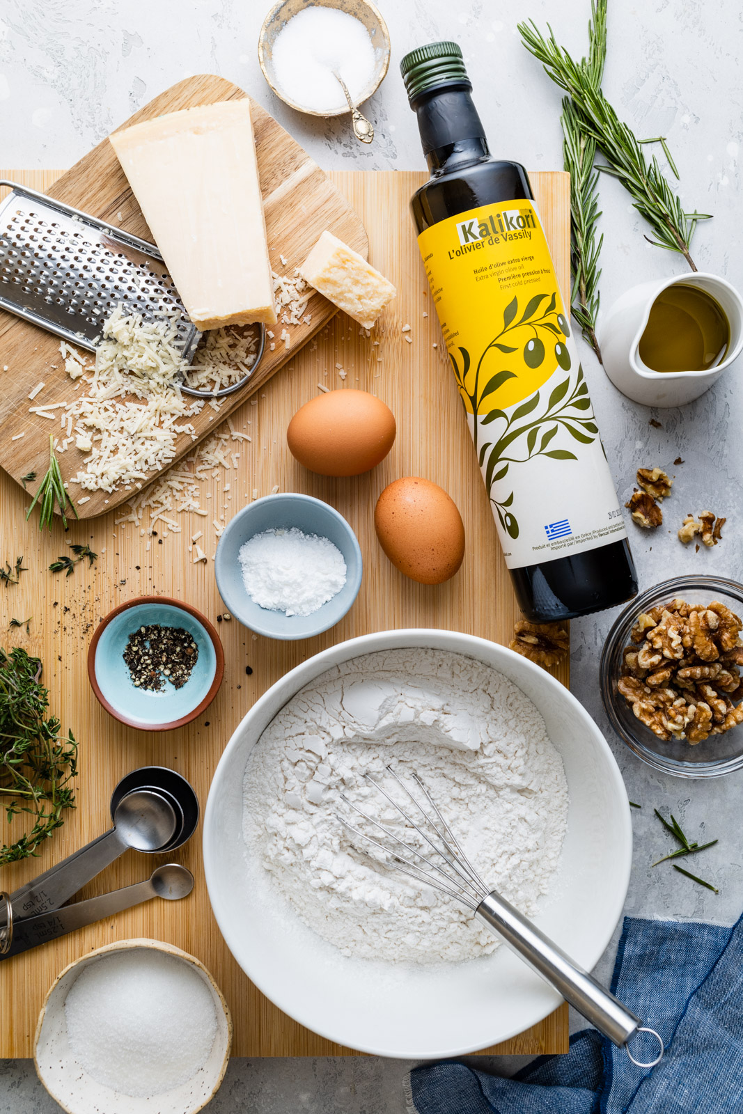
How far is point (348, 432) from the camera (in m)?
0.70
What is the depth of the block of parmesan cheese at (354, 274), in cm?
71.3
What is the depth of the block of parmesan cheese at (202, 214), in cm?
71.1
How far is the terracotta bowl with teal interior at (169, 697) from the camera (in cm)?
72.1
